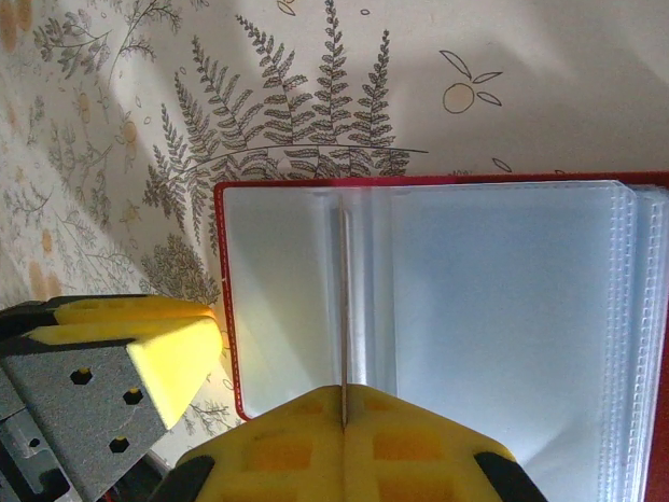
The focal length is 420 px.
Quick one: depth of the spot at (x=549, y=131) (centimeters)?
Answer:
9.8cm.
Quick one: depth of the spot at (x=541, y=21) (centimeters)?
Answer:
9.6cm.
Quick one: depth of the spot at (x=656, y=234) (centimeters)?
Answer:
8.3cm.
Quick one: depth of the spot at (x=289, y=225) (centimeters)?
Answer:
14.3cm.
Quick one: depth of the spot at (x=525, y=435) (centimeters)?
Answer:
10.3cm.
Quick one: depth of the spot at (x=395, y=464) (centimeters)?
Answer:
6.0cm.
